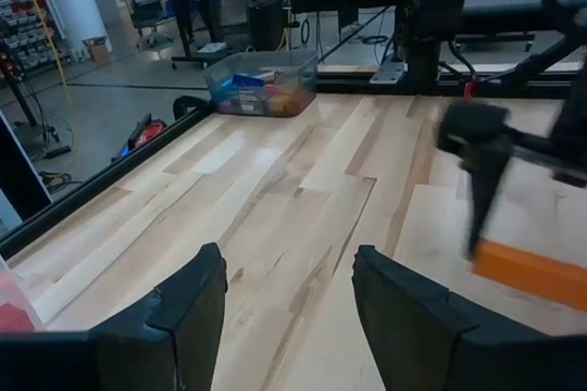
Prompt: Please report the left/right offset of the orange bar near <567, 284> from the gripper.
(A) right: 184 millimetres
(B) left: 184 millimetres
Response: (A) right: 184 millimetres

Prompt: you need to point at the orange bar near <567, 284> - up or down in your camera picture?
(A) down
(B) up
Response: (A) down

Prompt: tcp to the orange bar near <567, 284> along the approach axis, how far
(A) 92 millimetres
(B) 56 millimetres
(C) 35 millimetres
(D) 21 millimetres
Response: (A) 92 millimetres

